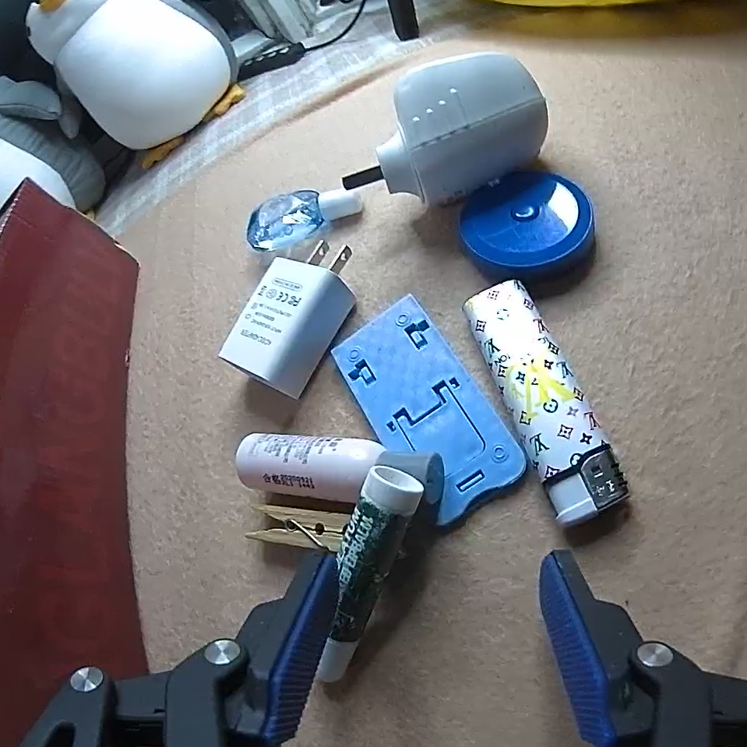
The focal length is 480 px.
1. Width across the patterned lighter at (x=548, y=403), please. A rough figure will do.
2 centimetres
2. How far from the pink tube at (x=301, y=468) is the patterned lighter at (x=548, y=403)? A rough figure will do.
8 centimetres
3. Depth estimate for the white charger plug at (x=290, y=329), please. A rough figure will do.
16 centimetres
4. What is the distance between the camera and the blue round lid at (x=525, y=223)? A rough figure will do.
16 centimetres
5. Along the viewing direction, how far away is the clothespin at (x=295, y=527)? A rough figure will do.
15 centimetres
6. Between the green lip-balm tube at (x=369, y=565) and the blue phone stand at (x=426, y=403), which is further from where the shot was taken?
the blue phone stand
